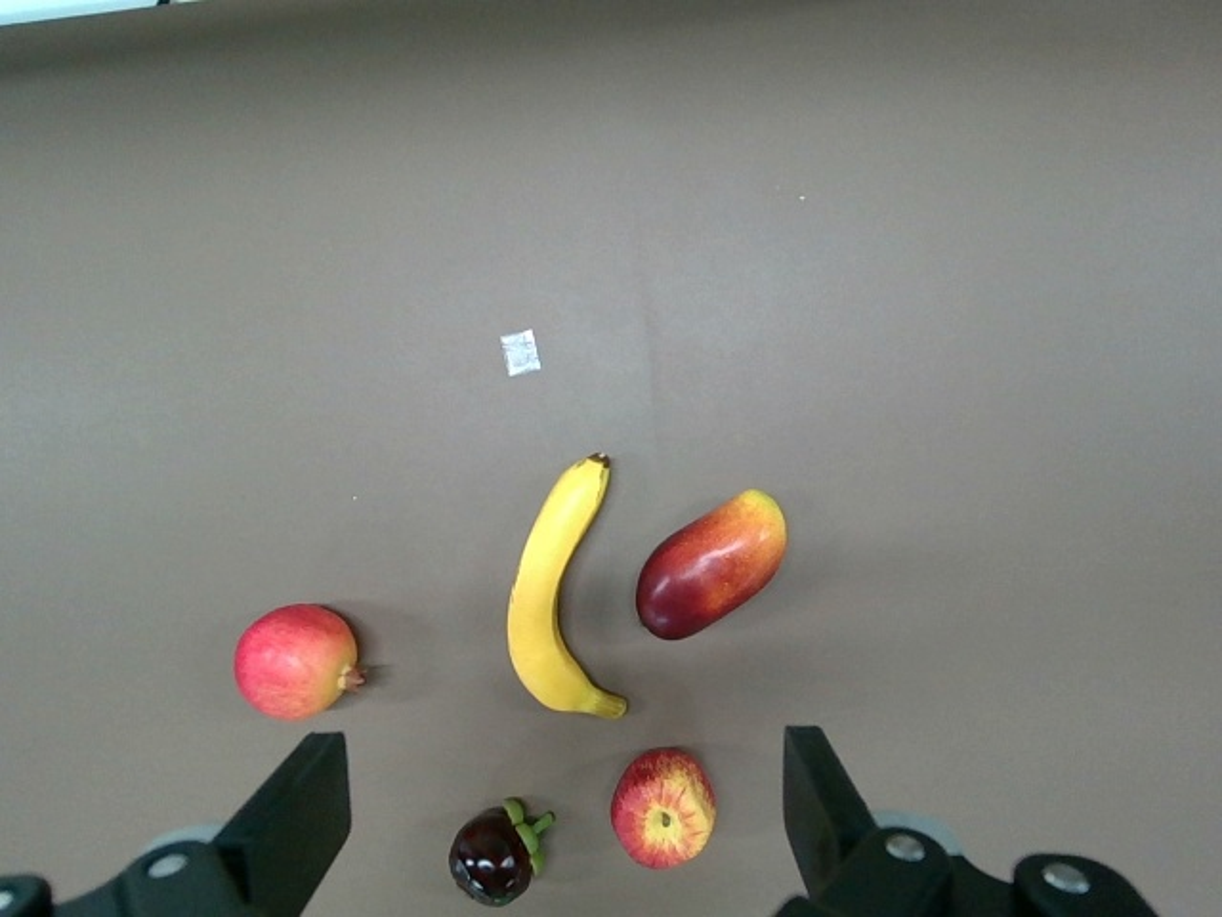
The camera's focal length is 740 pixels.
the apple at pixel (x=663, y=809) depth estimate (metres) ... 0.487
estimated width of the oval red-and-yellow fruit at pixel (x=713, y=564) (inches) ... 2.4
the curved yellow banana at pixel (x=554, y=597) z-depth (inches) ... 20.2
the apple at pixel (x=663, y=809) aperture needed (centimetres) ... 6.9
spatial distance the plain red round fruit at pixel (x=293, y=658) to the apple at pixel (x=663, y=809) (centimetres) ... 26.5
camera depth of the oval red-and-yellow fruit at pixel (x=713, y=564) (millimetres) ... 484
